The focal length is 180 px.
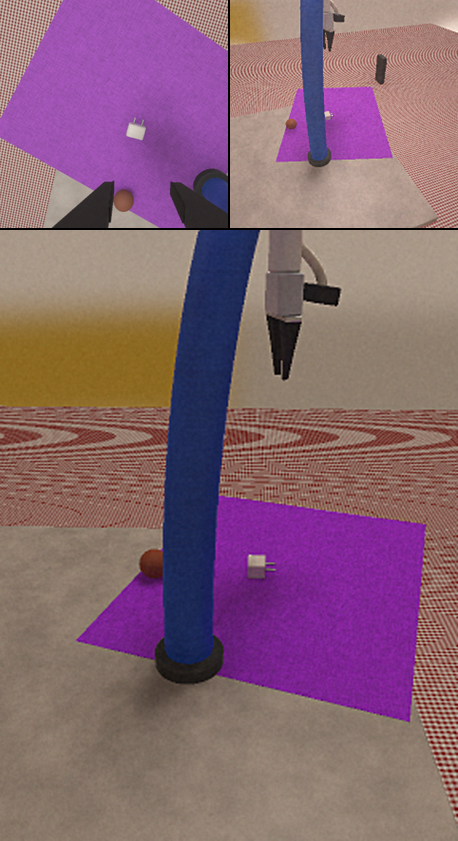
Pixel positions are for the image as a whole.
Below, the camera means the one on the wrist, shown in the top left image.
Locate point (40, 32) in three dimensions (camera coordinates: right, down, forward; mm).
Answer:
(-508, -570, 1304)

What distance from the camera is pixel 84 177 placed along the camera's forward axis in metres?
0.437

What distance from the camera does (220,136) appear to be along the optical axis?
0.404 m

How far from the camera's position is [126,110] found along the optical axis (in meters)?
0.411

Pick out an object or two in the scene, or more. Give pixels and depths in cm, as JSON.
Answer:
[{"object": "ball", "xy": [123, 200], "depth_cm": 39.0}, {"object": "charger", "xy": [136, 130], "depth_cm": 38.8}]

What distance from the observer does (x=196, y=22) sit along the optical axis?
48.32 inches

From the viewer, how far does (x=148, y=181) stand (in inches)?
16.87

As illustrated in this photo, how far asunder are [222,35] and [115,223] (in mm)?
1379

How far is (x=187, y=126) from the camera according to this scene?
40.6cm

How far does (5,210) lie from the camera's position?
1490 mm

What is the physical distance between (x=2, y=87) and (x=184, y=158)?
4.595 ft

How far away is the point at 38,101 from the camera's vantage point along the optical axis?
1.382ft

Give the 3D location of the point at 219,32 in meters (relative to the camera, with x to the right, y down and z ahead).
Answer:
(0.753, -0.578, 1.224)
